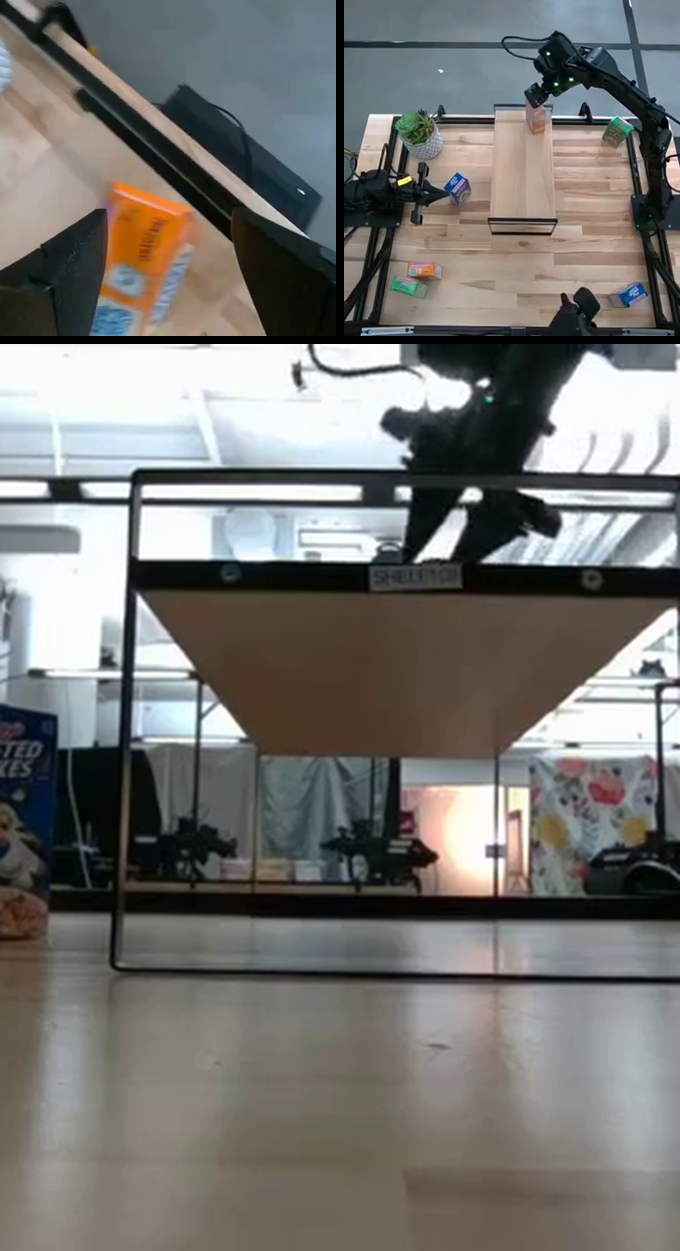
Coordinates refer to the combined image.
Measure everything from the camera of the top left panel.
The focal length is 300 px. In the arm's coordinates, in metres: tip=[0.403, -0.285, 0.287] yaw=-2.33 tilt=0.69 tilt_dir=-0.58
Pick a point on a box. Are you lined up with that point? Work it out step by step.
Box: pixel (144, 254)
Spot straight below the gripper: (173, 225)
Gap right in the picture ≈ -0.012 m
Gap up in the picture ≈ -0.011 m
Picture right, in the arm's axes = (cos(yaw), sin(yaw)) = (cos(-2.33), sin(-2.33)) = (-0.688, -0.725)
Picture up, in the arm's axes = (-sin(yaw), cos(yaw)) = (0.725, -0.688)
Move = gap right × picture right + gap up × picture up = -0.012 × (-0.688, -0.725) + (-0.011) × (0.725, -0.688) = (0.000, 0.016) m
Goal = tip + move = (0.403, -0.285) + (0.000, 0.016) = (0.403, -0.269) m
Length of the move = √(0.000² + 0.016²) = 0.016 m
Lined up (within 0.02 m)? 0.016 < 0.02, so yes
